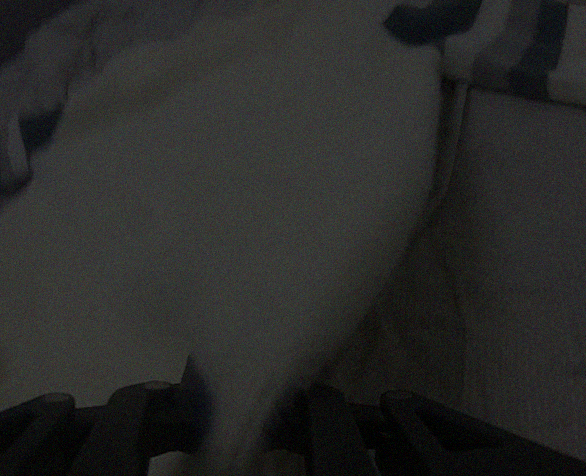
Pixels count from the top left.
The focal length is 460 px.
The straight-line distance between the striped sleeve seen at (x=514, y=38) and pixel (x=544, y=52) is 4 cm.
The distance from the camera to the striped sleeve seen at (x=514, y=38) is 38 cm.
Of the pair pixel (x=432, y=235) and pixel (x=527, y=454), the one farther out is pixel (x=432, y=235).
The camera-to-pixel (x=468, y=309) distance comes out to 26 cm.
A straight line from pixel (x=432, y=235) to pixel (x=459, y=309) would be 6 cm long.
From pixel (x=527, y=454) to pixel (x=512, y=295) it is 22 cm.
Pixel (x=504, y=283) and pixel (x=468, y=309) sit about 3 cm from each other.
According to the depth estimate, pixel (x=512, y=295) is 26 cm from the camera.
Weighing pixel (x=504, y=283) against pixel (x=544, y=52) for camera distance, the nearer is pixel (x=504, y=283).
